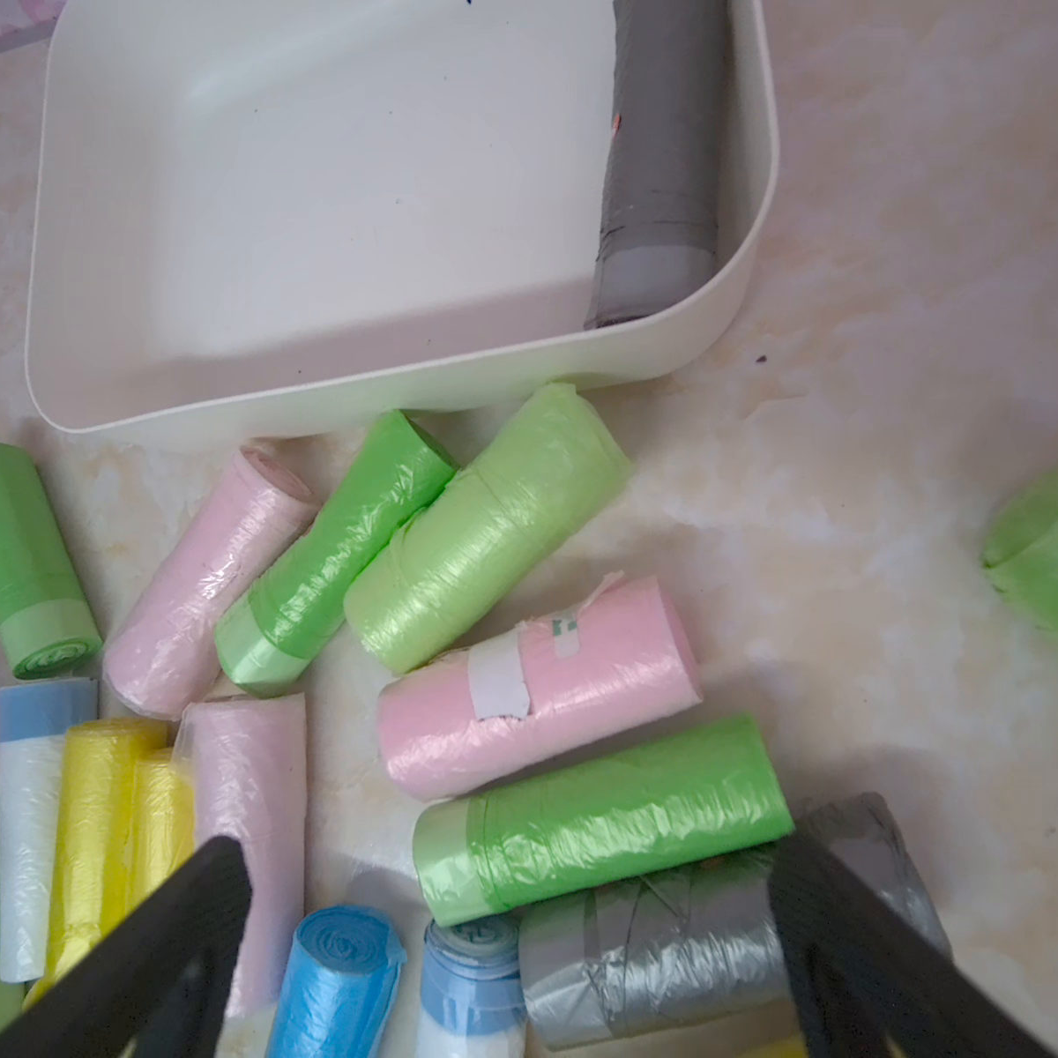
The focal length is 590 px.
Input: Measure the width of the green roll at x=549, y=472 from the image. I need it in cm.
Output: 5 centimetres or so.
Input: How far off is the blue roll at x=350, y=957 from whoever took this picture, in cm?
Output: I'd say 27 centimetres.
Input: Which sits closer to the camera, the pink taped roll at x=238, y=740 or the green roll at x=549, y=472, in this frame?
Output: The closer one is the green roll.
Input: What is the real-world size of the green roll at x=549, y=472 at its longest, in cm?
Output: Looks like 13 centimetres.
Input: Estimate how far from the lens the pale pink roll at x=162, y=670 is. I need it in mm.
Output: Looks like 302 millimetres.
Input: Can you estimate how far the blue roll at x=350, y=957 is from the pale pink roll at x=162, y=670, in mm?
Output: The distance is about 157 millimetres.
